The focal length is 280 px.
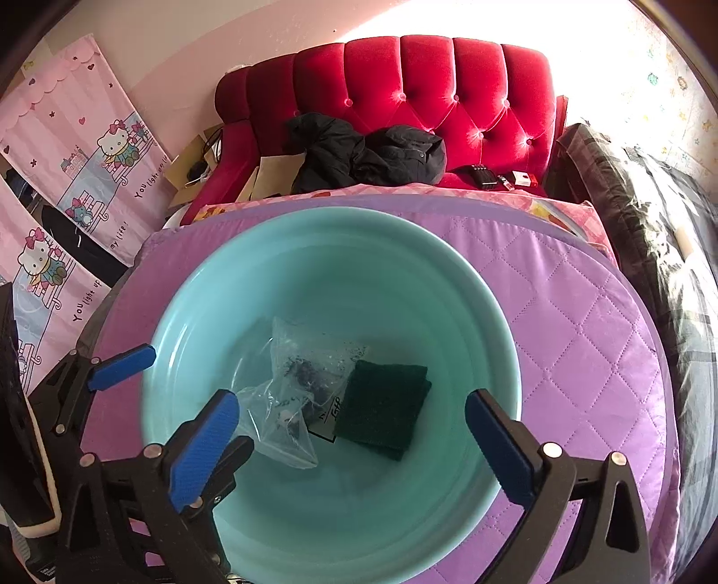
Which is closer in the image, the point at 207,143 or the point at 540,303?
the point at 540,303

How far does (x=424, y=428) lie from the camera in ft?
0.651

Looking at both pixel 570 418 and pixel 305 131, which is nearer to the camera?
pixel 570 418

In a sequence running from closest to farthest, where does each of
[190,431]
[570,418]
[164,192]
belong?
1. [190,431]
2. [570,418]
3. [164,192]

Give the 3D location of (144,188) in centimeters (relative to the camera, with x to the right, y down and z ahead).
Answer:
(-107.1, -63.1, 99.7)

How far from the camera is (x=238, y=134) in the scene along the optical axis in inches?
32.80

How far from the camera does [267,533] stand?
0.143 m

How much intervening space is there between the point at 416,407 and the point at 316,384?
9.2 centimetres

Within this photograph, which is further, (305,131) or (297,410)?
(305,131)

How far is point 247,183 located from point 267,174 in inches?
3.09

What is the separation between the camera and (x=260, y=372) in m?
0.251

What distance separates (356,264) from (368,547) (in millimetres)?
204

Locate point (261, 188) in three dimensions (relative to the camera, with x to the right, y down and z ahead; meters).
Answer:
(-0.326, -0.434, 0.869)

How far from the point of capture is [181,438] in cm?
7.0

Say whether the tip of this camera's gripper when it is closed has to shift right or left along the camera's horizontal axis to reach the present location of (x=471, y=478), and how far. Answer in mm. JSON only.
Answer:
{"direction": "right", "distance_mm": 60}

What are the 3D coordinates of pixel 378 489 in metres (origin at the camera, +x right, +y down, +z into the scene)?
(0.019, 0.142, 0.188)

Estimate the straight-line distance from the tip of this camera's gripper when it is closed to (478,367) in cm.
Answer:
7.4

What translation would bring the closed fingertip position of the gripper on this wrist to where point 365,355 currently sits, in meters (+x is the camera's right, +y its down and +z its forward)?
(0.009, 0.002, 0.112)

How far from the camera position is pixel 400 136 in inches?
27.85

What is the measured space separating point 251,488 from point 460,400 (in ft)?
0.608

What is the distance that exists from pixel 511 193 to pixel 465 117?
1.975ft

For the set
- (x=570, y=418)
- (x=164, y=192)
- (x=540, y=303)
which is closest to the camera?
(x=570, y=418)

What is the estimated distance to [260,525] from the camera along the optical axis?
0.150m

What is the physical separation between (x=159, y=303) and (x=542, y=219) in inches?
20.92

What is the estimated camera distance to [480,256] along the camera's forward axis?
26.4 cm

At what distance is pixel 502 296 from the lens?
0.239 meters

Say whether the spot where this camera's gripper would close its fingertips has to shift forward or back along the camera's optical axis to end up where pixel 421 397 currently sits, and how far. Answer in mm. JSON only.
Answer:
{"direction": "forward", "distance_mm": 78}
